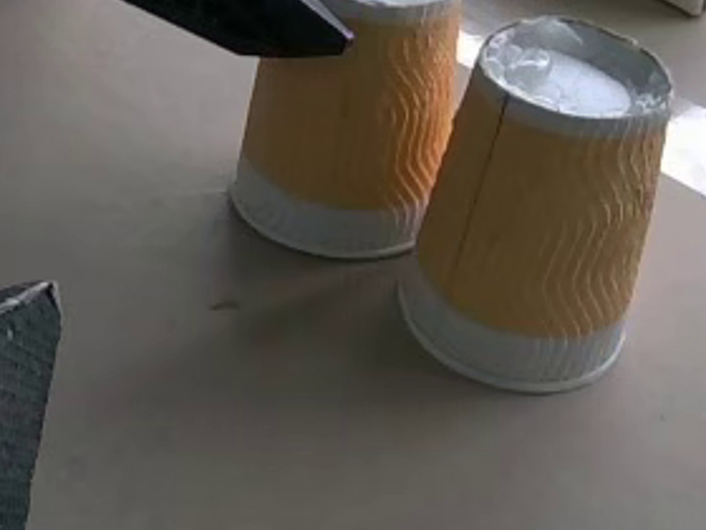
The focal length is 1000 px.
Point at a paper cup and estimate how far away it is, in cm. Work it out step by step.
Pixel: (520, 273)
Opposite edges: (487, 383), (604, 31)
Apparent size = sqrt((604 - 487)^2 + (383 - 31)^2) = 371 px
Real size ≈ 10.1 cm
Depth = focal length * real size / apparent size = 1000 * 10.1 / 371 = 27.2 cm
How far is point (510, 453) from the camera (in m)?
0.251
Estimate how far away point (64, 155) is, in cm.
34.3
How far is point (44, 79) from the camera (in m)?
0.382
